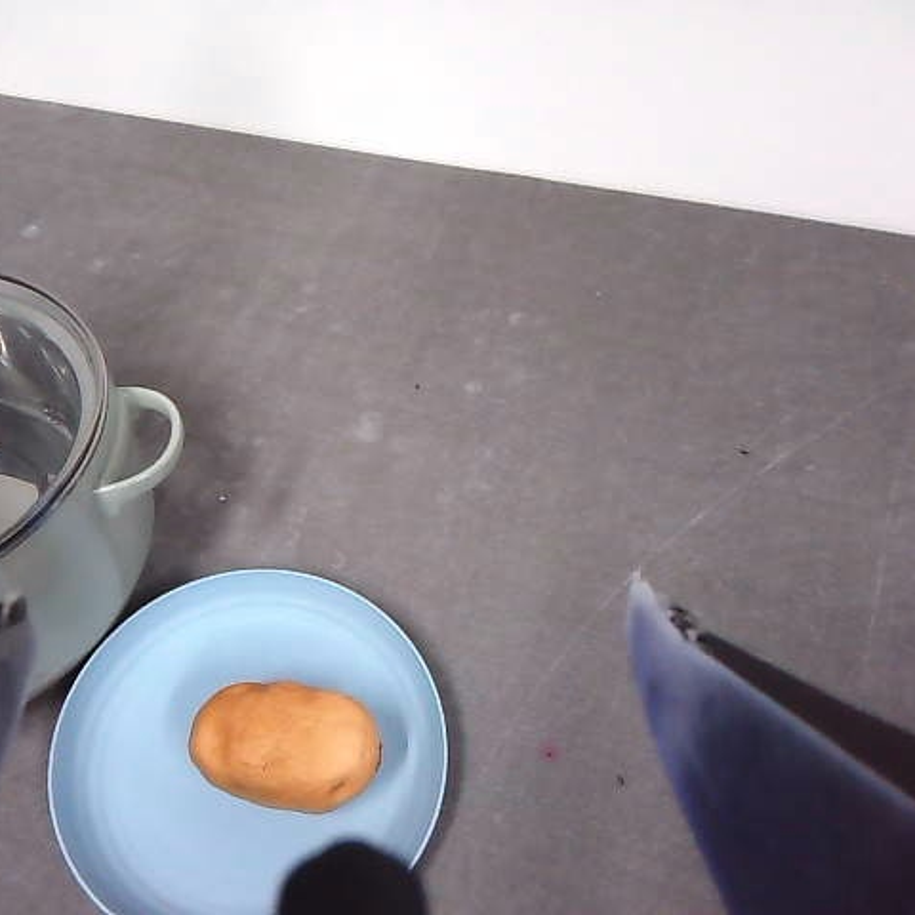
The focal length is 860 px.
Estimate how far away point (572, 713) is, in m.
0.468
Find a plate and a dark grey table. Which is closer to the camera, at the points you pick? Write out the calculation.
Plate: pixel (153, 725), depth ≈ 46.3 cm
Dark grey table: pixel (513, 382), depth ≈ 62.4 cm
Comparison: 46.3 < 62.4
Answer: plate
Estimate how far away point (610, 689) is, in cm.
47.6
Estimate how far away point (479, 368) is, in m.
0.634
